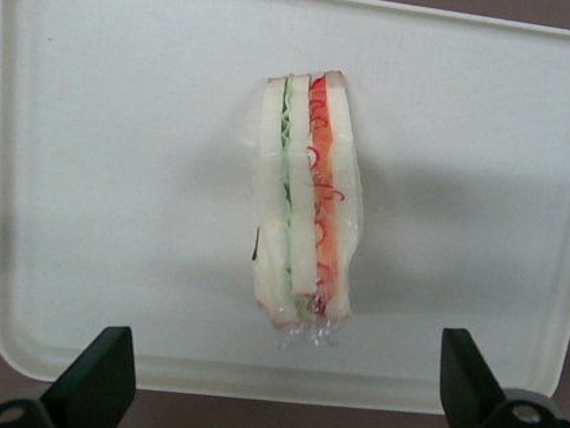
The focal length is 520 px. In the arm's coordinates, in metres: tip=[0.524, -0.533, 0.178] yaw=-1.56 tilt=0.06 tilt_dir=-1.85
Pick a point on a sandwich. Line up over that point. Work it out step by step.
Sandwich: at (308, 210)
Going straight down, the gripper lands at: (294, 247)
Offset right in the picture ≈ 0.008 m
Offset up in the picture ≈ 0.014 m
Picture right, in the arm's axes = (cos(yaw), sin(yaw)) = (cos(-1.56), sin(-1.56)) = (0.011, -1.000)
Picture up, in the arm's axes = (-sin(yaw), cos(yaw)) = (1.000, 0.011)
Move = offset right × picture right + offset up × picture up = 0.008 × (0.011, -1.000) + 0.014 × (1.000, 0.011) = (0.014, -0.008) m
Target = tip + move = (0.524, -0.533) + (0.014, -0.008) = (0.538, -0.541) m
Length of the move = √(0.014² + (-0.008)²) = 0.016 m
Lined up to begin with (within 0.02 m)? 0.016 < 0.02, so yes
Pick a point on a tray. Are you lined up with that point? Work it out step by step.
Tray: at (113, 107)
Going straight down, the gripper lands at: (294, 247)
Offset right in the picture ≈ -0.107 m
Offset up in the picture ≈ 0.062 m
Picture right, in the arm's axes = (cos(yaw), sin(yaw)) = (cos(-1.56), sin(-1.56)) = (0.011, -1.000)
Picture up, in the arm's axes = (-sin(yaw), cos(yaw)) = (1.000, 0.011)
Move = offset right × picture right + offset up × picture up = -0.107 × (0.011, -1.000) + 0.062 × (1.000, 0.011) = (0.061, 0.108) m
Target = tip + move = (0.524, -0.533) + (0.061, 0.108) = (0.585, -0.425) m
Length of the move = √(0.061² + 0.108²) = 0.124 m
Lined up (within 0.02 m)? 0.124 ≥ 0.02, so no
